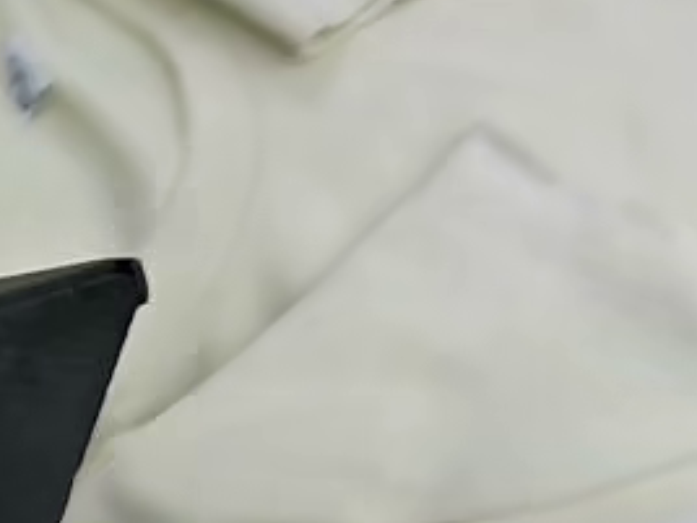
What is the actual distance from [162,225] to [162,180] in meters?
0.013

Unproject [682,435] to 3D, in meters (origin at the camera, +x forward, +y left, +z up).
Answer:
(0.169, -0.075, -0.040)

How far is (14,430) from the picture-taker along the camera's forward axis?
0.086 m

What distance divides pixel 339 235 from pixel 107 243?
2.01 inches

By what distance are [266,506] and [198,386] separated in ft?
0.101

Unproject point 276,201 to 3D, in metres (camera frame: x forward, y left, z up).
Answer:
(0.201, 0.017, 0.015)

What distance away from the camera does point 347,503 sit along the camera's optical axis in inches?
6.26

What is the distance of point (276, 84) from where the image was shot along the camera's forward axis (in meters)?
0.218

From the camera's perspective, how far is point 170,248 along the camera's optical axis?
0.636 ft

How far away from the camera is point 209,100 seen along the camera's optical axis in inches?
8.51

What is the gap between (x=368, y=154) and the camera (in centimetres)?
20.7

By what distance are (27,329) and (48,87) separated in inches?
5.69

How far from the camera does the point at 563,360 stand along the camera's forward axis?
0.581 ft

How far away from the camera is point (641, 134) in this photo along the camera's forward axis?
0.696 ft

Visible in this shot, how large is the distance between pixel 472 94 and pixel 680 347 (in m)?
0.090

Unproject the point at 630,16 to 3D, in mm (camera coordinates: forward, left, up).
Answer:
(233, -87, 77)

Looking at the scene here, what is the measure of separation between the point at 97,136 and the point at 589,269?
12.4 centimetres

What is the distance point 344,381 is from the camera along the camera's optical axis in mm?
172
